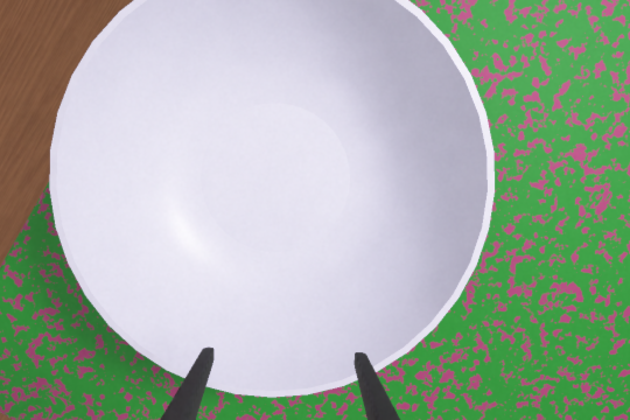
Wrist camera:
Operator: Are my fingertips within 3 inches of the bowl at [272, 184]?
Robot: No.
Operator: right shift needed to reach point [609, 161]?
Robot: Yes.
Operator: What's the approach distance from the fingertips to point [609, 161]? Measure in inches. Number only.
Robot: 5.5
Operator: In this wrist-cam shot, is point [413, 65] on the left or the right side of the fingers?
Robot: right
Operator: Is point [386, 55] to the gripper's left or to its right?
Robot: right
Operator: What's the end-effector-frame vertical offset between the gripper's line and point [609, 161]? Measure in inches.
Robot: 1.6 up
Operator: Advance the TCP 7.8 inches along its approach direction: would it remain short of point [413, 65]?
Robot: No.
